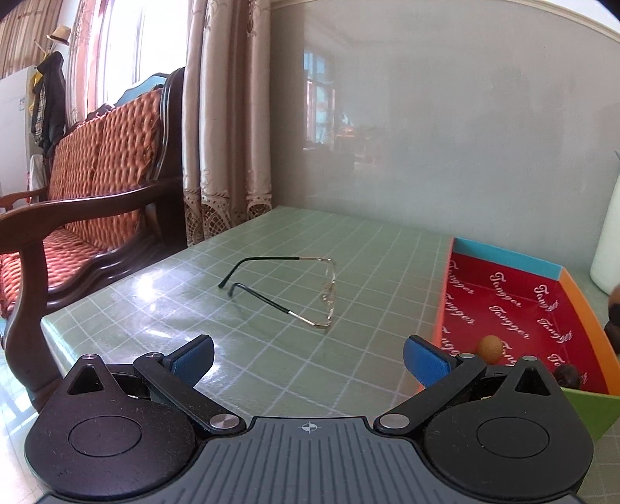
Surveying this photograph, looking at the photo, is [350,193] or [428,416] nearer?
[428,416]

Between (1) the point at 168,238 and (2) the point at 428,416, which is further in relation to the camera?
(1) the point at 168,238

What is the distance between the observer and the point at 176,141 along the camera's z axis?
2.082 ft

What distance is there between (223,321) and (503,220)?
52.3cm

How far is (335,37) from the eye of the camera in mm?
479

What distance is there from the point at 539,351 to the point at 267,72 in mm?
685

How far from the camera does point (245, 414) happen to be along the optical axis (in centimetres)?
17.1

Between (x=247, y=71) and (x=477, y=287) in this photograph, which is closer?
(x=477, y=287)

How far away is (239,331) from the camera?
0.25 metres

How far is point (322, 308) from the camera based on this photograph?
28.6cm

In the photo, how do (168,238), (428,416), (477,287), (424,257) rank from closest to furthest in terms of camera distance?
(428,416)
(477,287)
(424,257)
(168,238)

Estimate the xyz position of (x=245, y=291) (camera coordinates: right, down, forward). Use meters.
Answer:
(-0.071, 0.024, 0.311)

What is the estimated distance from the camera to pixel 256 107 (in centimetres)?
55.2

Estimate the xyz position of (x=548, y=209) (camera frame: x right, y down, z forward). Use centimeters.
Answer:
(46.0, -11.4, 41.0)

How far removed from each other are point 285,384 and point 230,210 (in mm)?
531

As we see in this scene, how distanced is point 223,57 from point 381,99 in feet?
1.15

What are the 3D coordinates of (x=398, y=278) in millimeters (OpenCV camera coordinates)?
(110, 12, 350)

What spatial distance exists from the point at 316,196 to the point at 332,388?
1.709ft

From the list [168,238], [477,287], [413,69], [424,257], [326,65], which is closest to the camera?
[477,287]

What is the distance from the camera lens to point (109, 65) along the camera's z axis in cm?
104.1

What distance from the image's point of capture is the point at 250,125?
57.3 cm

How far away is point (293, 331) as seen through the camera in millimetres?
253

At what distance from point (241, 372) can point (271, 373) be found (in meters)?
0.02
